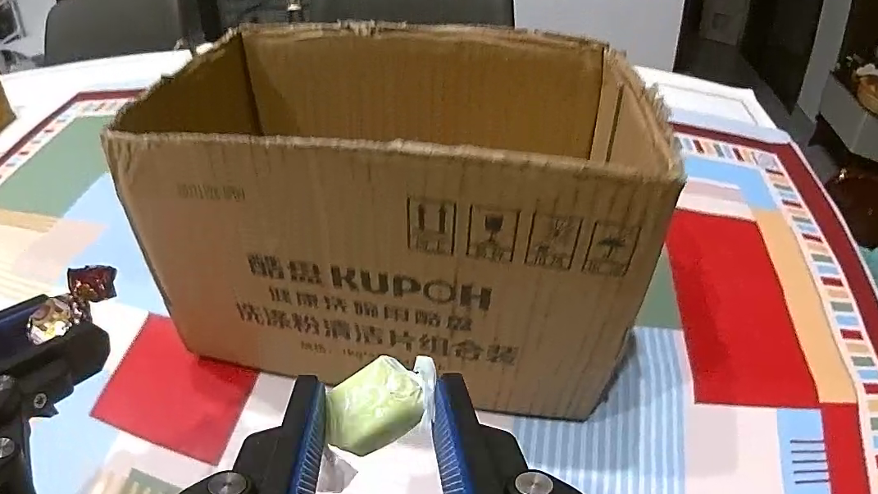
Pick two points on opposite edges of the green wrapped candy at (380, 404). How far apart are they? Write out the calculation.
Real size ≈ 2.1 cm
Edge pixels: (360, 368), (400, 439)
Size in pixels = sqrt((400 - 360)^2 + (439 - 368)^2) = 81 px
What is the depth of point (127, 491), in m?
0.228
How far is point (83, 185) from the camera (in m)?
0.454
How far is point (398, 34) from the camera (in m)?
0.274
